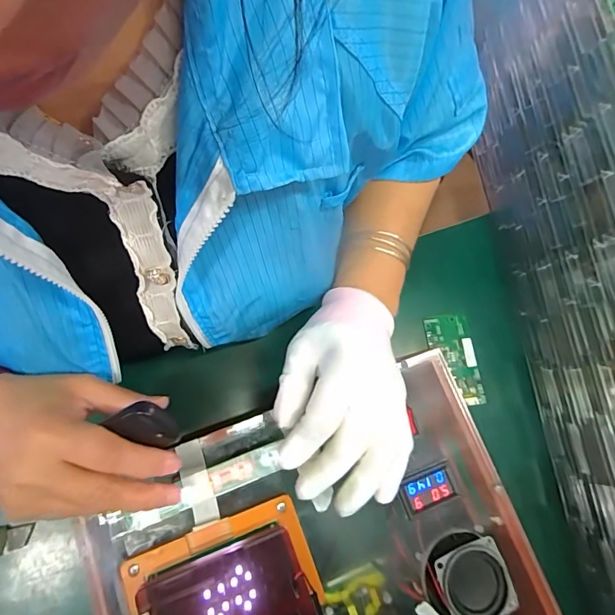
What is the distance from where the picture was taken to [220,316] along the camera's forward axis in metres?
0.290

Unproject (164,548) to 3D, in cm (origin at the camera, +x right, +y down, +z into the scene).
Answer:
(-10.0, 16.4, 28.1)

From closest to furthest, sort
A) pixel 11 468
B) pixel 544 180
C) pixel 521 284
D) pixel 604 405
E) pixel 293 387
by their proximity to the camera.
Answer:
pixel 11 468 < pixel 293 387 < pixel 604 405 < pixel 544 180 < pixel 521 284

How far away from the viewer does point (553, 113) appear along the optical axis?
40.5cm

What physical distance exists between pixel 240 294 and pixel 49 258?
116 millimetres

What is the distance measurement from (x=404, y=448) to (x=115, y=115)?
0.860 ft

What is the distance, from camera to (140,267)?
0.786ft

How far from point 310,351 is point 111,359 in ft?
0.454

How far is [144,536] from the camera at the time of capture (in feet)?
0.949

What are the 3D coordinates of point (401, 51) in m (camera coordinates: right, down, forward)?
(0.044, -0.124, 0.207)

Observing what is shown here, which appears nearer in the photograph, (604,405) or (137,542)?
(137,542)

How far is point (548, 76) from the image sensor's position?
40.6 centimetres

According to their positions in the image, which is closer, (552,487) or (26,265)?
(26,265)

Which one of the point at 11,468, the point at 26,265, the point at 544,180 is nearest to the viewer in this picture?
the point at 26,265

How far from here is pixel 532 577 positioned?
0.340m

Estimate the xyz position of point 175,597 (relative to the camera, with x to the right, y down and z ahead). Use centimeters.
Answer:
(-8.7, 18.8, 26.7)

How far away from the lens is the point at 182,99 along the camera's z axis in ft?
0.578

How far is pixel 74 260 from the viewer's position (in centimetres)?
22.3

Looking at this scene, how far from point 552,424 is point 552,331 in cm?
9.2

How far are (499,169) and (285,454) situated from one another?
1.292 feet

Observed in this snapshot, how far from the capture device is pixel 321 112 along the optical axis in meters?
0.198

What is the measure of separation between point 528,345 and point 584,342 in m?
0.069

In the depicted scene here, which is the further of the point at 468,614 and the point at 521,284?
the point at 521,284
